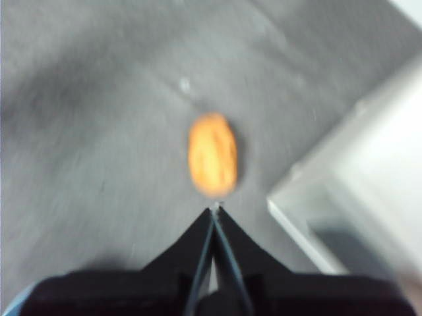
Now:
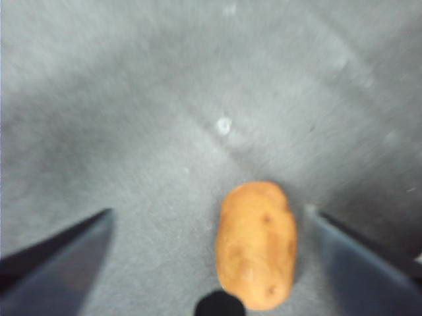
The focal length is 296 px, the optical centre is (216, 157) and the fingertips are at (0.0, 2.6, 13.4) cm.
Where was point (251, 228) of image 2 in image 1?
[207, 144]
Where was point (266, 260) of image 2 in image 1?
[217, 160]
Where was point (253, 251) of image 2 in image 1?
[209, 155]
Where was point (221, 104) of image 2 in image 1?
[181, 70]
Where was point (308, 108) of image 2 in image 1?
[242, 66]
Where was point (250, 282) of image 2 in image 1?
[209, 174]
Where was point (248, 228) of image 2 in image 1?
[205, 145]
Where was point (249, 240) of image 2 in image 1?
[206, 149]
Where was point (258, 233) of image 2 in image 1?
[212, 146]
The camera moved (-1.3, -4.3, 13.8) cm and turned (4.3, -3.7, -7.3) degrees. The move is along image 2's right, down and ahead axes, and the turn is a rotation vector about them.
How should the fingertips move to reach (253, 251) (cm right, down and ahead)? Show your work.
In image 1: (209, 155)
Lens distortion: small
Corrected for the turn = (209, 155) rotated by (-4.3, 3.7, 7.3) degrees = (227, 178)
Shift in y = 178 - 251 = -73 px
Pixels from centre = 178 - 157 = 21 px
Depth = (focal length * move down - pixels from centre * move ahead) / shift = (296 * (-4.3) - 21 * 13.8) / (-73) = (-1272.8 - 289.8) / (-73) = -1562.6 / (-73) = 21.4 cm
Right of the camera = (x - centre x) * depth / focal length = (253 - 216) * 21.4 / 296 = 2.7 cm
Down from the camera = (y - centre y) * depth / focal length = (251 - 157) * 21.4 / 296 = 6.8 cm
Offset = (right, down, depth) - fingertips = (2.7, 6.8, 21.4) - (0.0, 2.6, 13.4) = (2.7, 4.2, 8.0) cm
Would closing now pinch that exact spot? no
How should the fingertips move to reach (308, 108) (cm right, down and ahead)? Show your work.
In image 1: (242, 66)
Lens distortion: small
Corrected for the turn = (242, 66) rotated by (-4.3, 3.7, 7.3) degrees = (271, 94)
Shift in x = 271 - 308 = -37 px
Pixels from centre = 271 - 216 = 55 px
Depth = (focal length * move right - pixels from centre * move ahead) / shift = (296 * (-1.3) - 55 * 13.8) / (-37) = (-384.8 - 759) / (-37) = -1143.8 / (-37) = 30.9 cm
Right of the camera = (x - centre x) * depth / focal length = (308 - 216) * 30.9 / 296 = 9.6 cm
Down from the camera = (y - centre y) * depth / focal length = (108 - 157) * 30.9 / 296 = -5.1 cm
Offset = (right, down, depth) - fingertips = (9.6, -5.1, 30.9) - (0.0, 2.6, 13.4) = (9.6, -7.7, 17.5) cm
Would closing now pinch that exact spot? no
